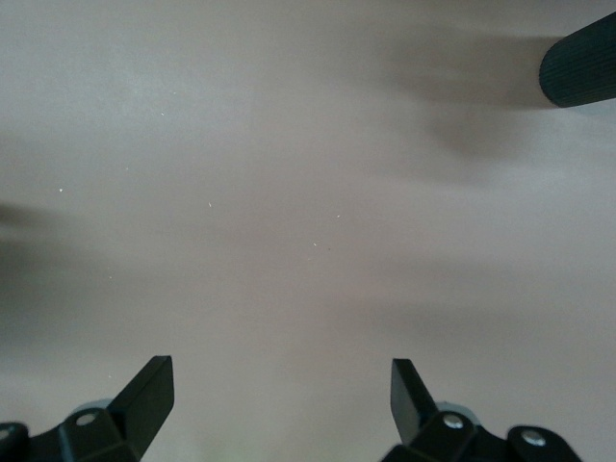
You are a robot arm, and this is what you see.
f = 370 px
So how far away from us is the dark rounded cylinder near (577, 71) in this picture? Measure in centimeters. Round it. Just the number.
42
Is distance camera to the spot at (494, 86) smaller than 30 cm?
No.
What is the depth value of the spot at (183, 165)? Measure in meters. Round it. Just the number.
0.54
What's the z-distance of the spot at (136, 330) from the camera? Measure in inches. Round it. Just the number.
23
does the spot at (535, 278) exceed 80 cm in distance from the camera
No.
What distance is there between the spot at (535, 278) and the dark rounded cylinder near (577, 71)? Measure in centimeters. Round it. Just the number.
30
